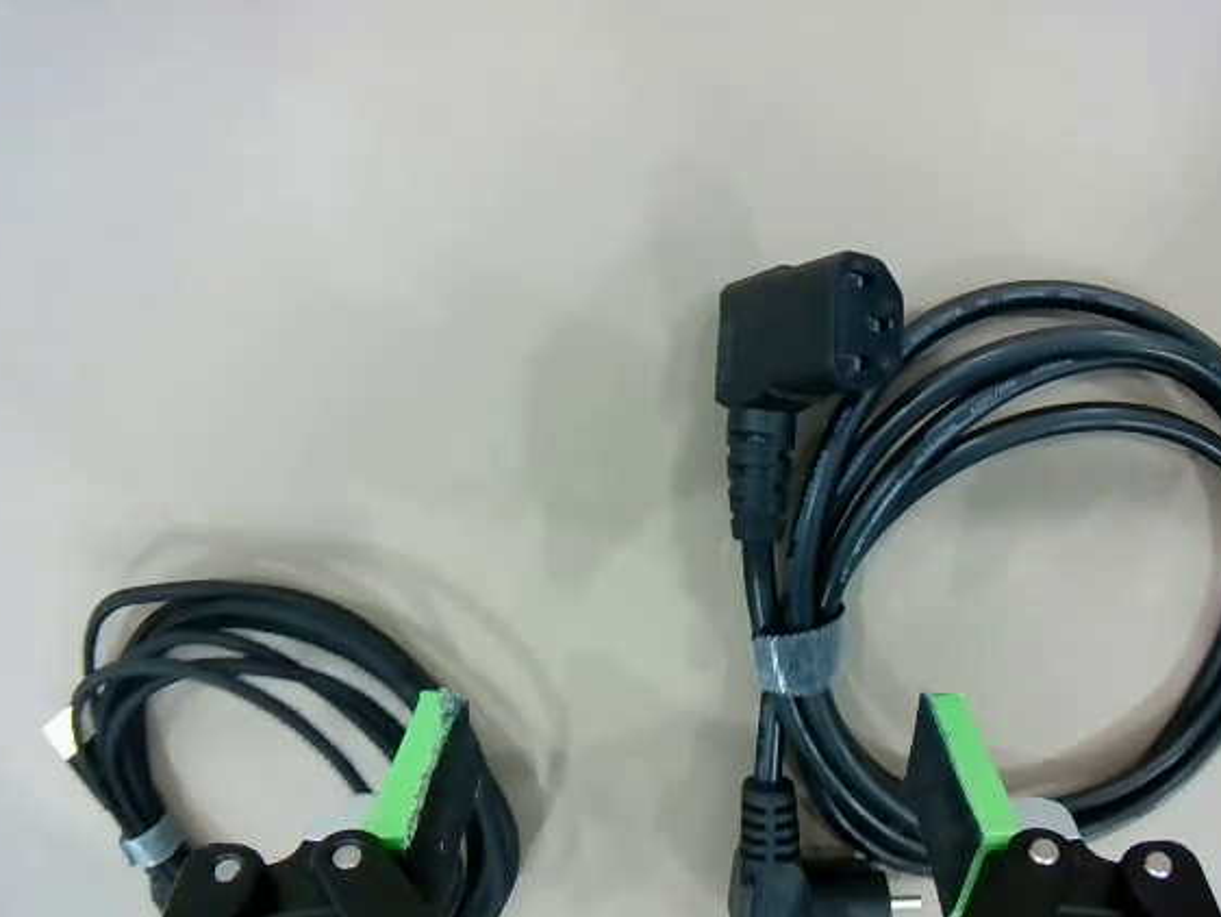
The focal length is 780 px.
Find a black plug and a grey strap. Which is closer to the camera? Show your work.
Black plug: pixel (813, 329), depth ≈ 12.6 cm
Grey strap: pixel (798, 663), depth ≈ 15.6 cm
Compare the depths: 12.6 < 15.6
Closer to the camera: black plug
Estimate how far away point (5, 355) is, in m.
0.16
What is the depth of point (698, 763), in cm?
18.8
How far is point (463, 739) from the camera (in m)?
0.13
